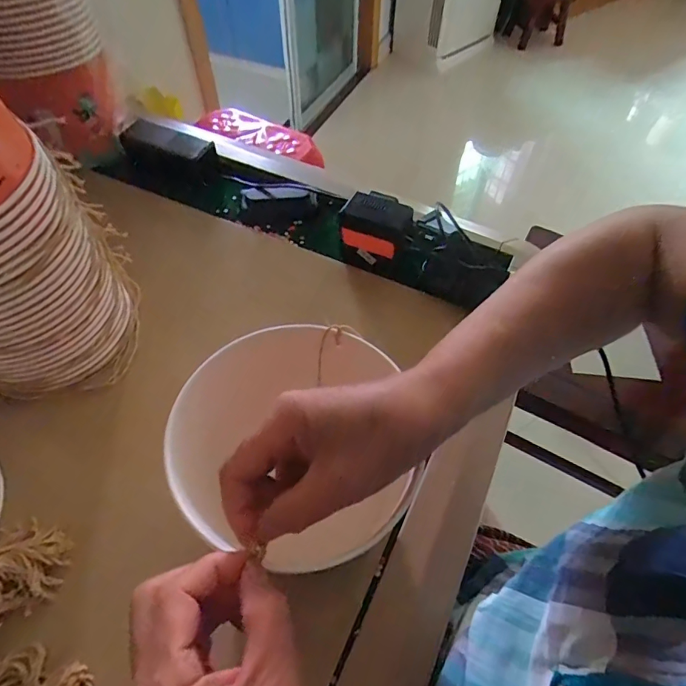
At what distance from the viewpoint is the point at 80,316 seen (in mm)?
424

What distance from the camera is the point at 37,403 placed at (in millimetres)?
440

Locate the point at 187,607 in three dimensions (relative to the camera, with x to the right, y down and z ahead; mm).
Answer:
(-72, 123, 213)

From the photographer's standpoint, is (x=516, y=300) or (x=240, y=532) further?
(x=516, y=300)

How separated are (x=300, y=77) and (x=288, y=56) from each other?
0.338 ft

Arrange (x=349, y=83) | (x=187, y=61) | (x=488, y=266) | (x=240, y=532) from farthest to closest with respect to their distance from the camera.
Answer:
(x=349, y=83) → (x=187, y=61) → (x=488, y=266) → (x=240, y=532)

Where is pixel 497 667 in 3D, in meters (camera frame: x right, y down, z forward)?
(0.100, 0.210, 0.298)

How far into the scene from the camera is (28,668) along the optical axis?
32.5 centimetres

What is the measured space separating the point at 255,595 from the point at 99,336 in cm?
32.5

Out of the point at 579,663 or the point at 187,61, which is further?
the point at 187,61

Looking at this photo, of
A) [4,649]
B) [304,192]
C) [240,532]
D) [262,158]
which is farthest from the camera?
[262,158]

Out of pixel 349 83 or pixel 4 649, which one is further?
pixel 349 83

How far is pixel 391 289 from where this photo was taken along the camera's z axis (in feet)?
1.778

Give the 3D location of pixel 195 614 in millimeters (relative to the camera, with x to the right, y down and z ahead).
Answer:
(-68, 126, 213)

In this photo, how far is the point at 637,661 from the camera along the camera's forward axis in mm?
230

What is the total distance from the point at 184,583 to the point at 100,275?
0.324 metres

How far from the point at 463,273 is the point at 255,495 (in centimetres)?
37.7

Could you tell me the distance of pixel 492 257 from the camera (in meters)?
0.549

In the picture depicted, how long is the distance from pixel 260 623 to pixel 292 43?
2.319 metres

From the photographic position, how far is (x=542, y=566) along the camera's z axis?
0.324 m

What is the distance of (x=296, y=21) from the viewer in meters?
1.931

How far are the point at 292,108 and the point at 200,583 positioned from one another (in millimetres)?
2435

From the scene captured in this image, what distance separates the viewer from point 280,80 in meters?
2.412
